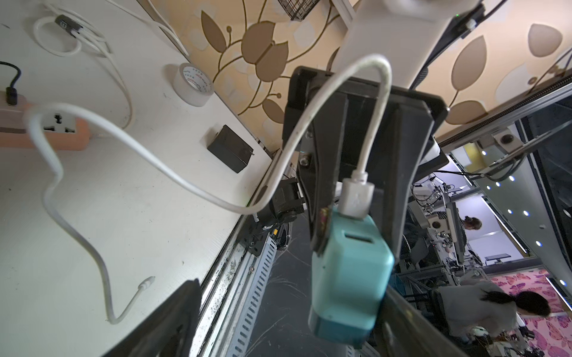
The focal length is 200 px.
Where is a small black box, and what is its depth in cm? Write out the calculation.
Pixel: (230, 148)
Opposite edges: (222, 161), (241, 138)
Size in the image = √((241 − 222)² + (161 − 138)²) = 30 px
True size ≈ 7.7 cm
Depth = focal length × true size ÷ size in the image = 200 × 7.7 ÷ 30 = 51.3 cm
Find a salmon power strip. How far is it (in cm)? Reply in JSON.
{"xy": [49, 131], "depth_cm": 27.1}
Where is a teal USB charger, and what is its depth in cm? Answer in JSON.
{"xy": [349, 278], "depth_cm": 7.9}
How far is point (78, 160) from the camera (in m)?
0.307
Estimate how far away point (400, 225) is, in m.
0.090
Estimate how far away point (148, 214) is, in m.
0.347
